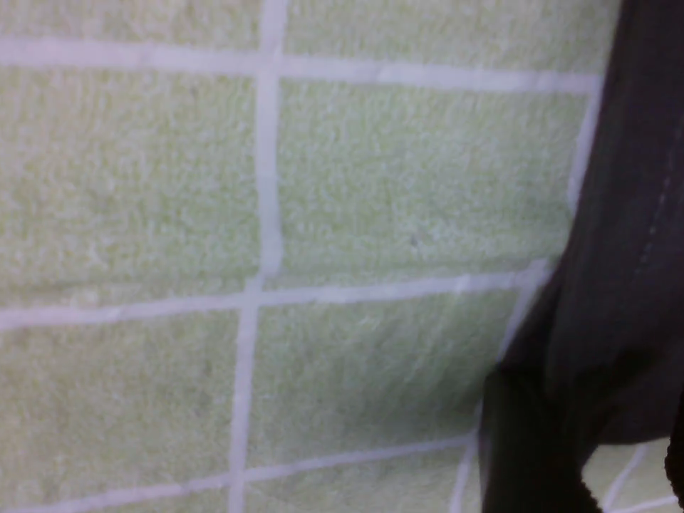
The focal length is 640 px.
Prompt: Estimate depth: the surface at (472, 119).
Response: Depth: 92 millimeters.

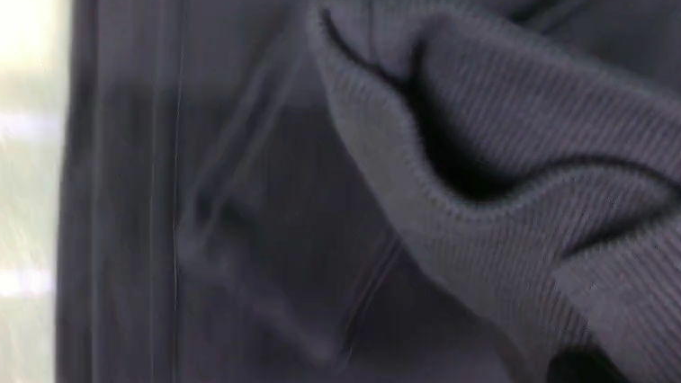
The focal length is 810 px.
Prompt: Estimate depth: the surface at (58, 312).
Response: Depth: 196 millimeters.

